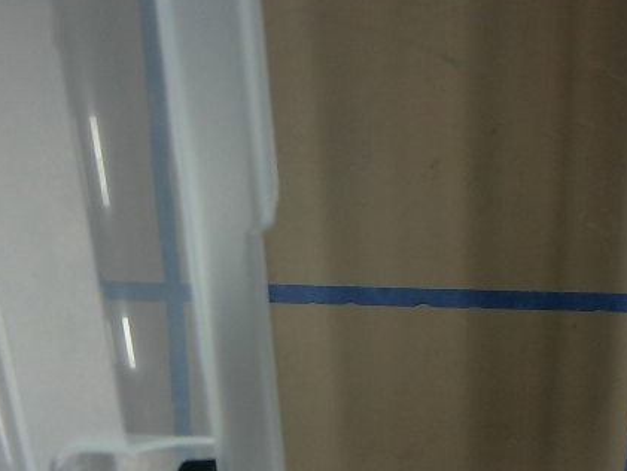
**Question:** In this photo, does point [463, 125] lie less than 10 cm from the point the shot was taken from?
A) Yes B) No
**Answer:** B

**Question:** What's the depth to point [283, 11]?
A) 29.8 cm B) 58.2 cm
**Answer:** A

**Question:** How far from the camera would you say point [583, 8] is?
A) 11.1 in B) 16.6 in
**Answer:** A

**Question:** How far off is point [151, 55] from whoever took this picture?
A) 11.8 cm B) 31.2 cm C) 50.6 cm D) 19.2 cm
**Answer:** B

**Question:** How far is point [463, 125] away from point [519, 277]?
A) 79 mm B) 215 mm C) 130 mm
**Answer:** A

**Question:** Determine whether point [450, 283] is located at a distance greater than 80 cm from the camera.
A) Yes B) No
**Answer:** B

